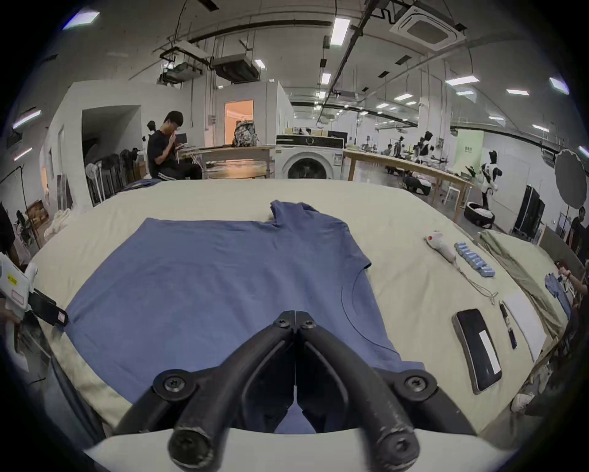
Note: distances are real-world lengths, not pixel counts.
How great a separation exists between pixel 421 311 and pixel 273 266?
0.290 metres

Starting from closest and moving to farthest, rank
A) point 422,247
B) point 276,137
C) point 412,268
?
point 412,268
point 422,247
point 276,137

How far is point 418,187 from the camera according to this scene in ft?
10.903

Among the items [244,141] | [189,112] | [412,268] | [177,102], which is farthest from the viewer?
[189,112]

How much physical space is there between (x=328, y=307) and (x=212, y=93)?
24.155 feet

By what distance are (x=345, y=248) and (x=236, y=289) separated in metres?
0.239

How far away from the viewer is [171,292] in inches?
10.14

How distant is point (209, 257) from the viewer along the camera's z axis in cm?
34.8

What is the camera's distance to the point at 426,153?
2.964m

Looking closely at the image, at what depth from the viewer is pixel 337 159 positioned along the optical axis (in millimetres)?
1391

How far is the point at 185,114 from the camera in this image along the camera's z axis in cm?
423.1

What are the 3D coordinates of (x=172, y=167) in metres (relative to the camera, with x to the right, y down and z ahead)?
(-1.364, -0.762, 1.544)

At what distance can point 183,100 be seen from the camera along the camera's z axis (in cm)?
395.7

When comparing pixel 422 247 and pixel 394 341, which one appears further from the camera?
pixel 422 247

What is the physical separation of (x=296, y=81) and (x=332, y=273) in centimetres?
894.4

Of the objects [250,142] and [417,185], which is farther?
[417,185]

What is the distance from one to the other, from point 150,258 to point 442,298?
0.644 meters

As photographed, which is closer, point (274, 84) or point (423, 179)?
point (423, 179)

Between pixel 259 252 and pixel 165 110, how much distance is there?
20.664 feet

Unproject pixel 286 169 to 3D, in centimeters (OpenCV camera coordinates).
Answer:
(-7.3, -59.2, 148.4)

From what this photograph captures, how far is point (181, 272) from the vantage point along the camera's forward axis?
30.2 centimetres

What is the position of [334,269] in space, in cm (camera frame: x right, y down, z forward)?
(7.8, 6.7, 33.2)

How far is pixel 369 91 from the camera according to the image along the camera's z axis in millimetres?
5807
